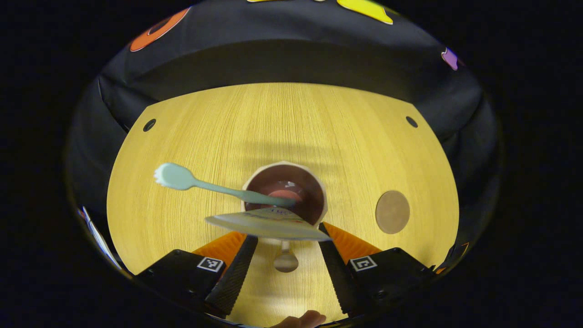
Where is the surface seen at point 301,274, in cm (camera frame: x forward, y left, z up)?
(15.6, -1.7, -17.4)

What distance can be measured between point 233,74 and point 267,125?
0.21 m

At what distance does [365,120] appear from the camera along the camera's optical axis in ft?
0.97

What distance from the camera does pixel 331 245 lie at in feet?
0.34

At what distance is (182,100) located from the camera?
0.30 m

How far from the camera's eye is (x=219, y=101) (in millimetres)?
300

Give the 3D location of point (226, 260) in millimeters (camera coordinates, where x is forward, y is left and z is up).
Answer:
(76, 46, -75)

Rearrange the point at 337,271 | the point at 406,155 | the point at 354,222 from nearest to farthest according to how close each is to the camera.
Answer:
the point at 337,271 < the point at 354,222 < the point at 406,155

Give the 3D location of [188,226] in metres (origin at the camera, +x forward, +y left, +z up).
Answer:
(0.172, 0.161, -0.106)

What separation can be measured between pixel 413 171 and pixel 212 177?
40.5 cm

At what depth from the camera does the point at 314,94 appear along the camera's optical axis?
324 mm

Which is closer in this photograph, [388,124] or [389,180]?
[389,180]

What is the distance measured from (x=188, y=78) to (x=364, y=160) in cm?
49.6

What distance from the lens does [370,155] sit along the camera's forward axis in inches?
9.87

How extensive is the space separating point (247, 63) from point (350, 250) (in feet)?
1.39

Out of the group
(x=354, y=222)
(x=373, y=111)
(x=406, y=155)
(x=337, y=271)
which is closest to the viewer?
(x=337, y=271)

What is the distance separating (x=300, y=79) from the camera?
0.32 meters

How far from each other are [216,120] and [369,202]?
34.8cm

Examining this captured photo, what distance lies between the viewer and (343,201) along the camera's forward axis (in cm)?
20.9

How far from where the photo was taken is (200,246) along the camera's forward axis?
0.524ft

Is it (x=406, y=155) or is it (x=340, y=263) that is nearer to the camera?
(x=340, y=263)

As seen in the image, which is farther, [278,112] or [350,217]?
[278,112]

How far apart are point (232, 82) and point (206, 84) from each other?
8.0 centimetres
